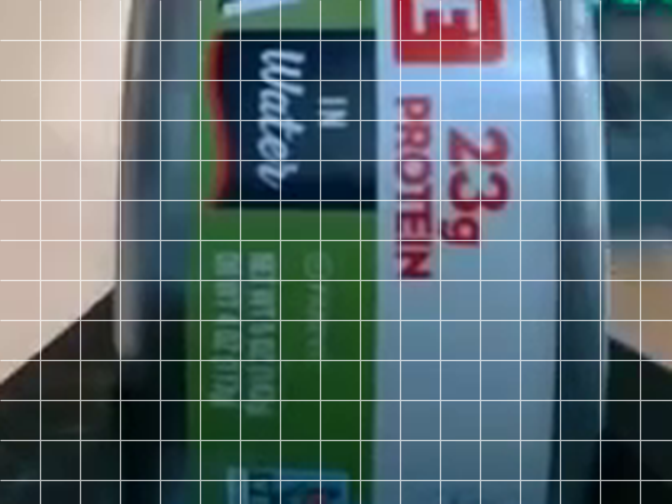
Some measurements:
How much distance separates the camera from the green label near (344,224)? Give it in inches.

3.0

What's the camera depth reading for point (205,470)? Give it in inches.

3.2

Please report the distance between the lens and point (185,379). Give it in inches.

3.1

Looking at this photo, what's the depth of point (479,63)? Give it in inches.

3.1

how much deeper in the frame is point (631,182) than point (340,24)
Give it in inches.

137.4

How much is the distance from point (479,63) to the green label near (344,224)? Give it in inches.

0.6

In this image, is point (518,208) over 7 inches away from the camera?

no

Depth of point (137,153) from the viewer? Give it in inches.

3.2

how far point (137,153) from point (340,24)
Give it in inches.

0.7

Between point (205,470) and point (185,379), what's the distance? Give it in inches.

0.3

